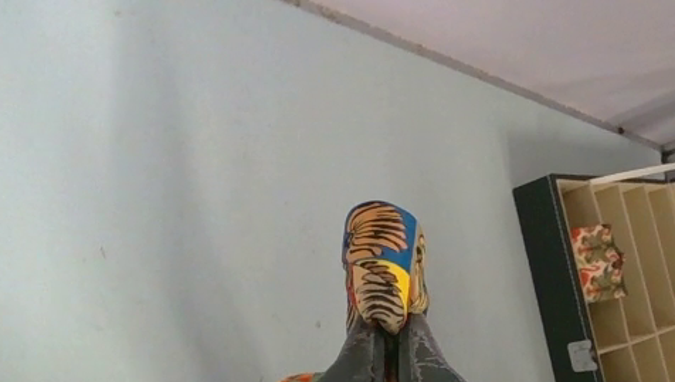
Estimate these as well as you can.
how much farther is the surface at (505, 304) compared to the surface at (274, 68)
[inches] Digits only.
3
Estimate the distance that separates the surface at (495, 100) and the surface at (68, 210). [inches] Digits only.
16
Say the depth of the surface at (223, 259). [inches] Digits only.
15
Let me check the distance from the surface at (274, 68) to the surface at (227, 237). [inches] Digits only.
5
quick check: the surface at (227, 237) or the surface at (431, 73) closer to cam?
surface at (227, 237)
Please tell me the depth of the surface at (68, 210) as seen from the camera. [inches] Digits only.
14
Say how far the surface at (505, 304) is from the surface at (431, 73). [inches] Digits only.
9
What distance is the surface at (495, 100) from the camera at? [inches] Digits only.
24
